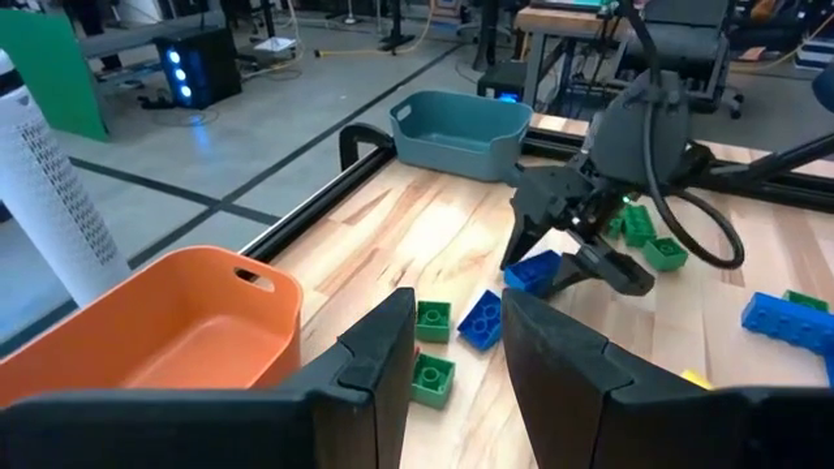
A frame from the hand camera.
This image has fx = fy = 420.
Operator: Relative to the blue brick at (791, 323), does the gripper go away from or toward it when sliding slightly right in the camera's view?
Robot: Toward.
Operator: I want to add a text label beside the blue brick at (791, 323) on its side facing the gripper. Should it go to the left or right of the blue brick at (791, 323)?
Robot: Left.
